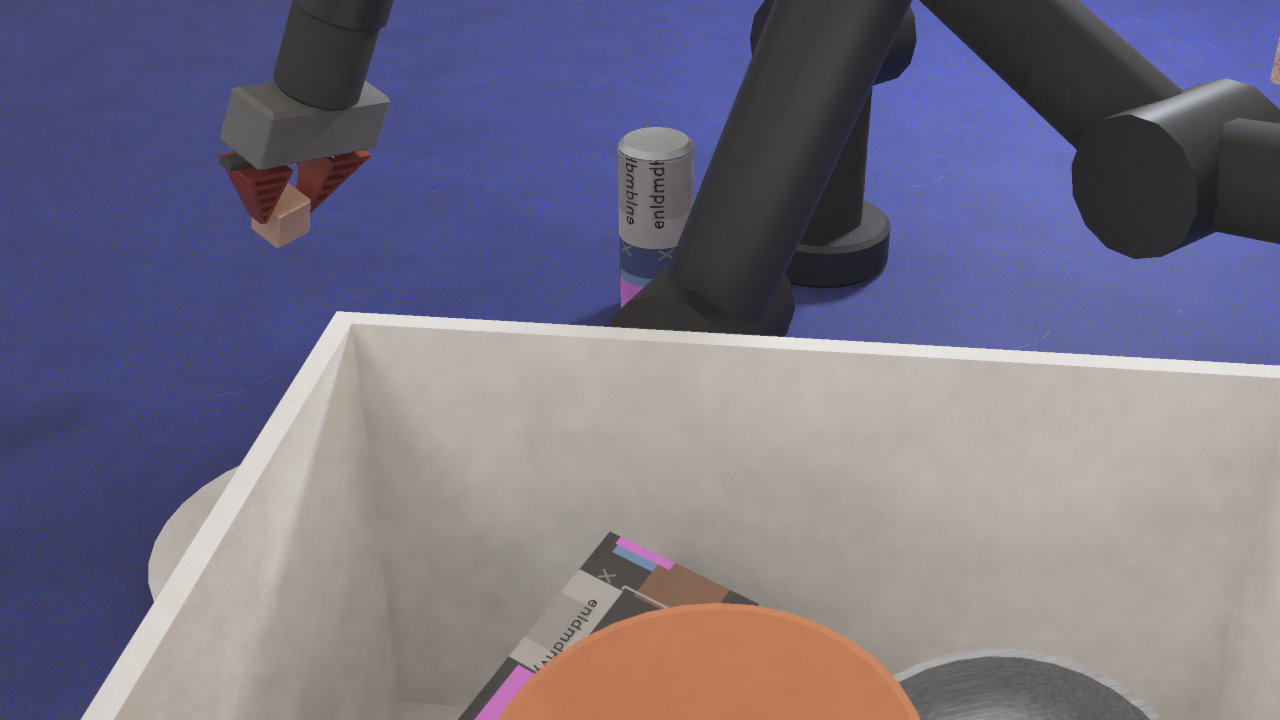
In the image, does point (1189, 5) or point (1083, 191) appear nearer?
point (1083, 191)

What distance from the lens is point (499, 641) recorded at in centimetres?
69.1

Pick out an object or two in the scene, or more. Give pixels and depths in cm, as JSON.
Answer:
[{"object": "can", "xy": [652, 202], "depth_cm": 99.3}]

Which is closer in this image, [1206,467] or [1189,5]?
[1206,467]

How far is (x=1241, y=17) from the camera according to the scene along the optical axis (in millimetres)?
1631

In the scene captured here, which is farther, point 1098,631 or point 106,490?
point 106,490

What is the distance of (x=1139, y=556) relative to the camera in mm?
618

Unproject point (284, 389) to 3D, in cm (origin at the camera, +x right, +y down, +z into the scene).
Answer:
(-24.0, 2.0, 97.6)

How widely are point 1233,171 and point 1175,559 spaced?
0.244 metres

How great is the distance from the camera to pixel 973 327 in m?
1.040

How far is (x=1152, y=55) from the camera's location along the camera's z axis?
1526 mm

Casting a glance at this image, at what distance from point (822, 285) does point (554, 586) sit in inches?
18.94

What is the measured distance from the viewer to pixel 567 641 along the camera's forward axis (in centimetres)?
56.5

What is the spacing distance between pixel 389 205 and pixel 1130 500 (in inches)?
30.33

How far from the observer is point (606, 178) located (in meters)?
1.268

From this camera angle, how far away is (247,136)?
2.936ft

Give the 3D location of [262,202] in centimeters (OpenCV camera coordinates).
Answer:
(-24.4, -10.2, 93.6)

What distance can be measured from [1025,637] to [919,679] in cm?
17.9
